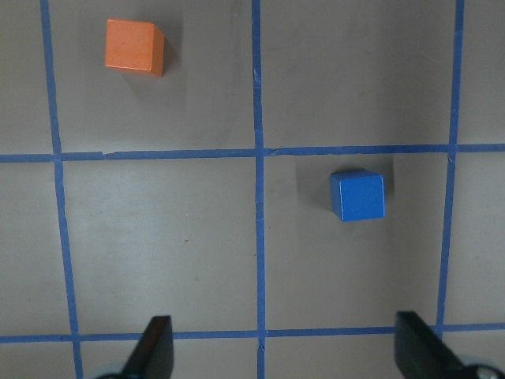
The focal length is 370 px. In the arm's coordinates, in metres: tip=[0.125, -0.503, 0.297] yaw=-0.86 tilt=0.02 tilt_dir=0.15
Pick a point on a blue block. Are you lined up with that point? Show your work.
Blue block: at (357, 189)
Where the gripper would land: (261, 213)
Offset right in the image: about 0.103 m
Offset up in the image: about 0.033 m
Image right, in the arm's axes = (cos(yaw), sin(yaw)) = (cos(-0.86), sin(-0.86)) = (0.652, -0.758)
Image up, in the arm's axes = (-sin(yaw), cos(yaw)) = (0.758, 0.652)
Move = offset right * image right + offset up * image up = 0.103 * (0.652, -0.758) + 0.033 * (0.758, 0.652) = (0.092, -0.057) m
New position = tip + move = (0.125, -0.503) + (0.092, -0.057) = (0.217, -0.560) m
Length of the move = sqrt(0.092^2 + (-0.057)^2) = 0.108 m
Lined up (within 0.02 m)? 0.108 >= 0.02, so no
